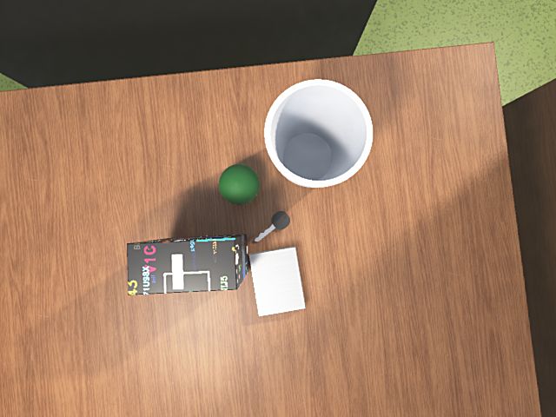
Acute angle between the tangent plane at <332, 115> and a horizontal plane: 84 deg
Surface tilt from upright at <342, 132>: 6 deg
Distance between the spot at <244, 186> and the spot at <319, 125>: 107 mm
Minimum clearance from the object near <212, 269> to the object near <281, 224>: 9 mm
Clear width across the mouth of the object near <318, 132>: 83 mm
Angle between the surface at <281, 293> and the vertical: 90 deg
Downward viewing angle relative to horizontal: 88 deg
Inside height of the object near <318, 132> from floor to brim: 119 mm
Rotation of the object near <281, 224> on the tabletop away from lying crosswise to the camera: 38 deg
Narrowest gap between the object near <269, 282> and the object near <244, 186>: 56 mm
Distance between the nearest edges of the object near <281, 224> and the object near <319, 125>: 35 mm
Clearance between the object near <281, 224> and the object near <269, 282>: 12 mm
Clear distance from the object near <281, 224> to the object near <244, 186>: 31 mm
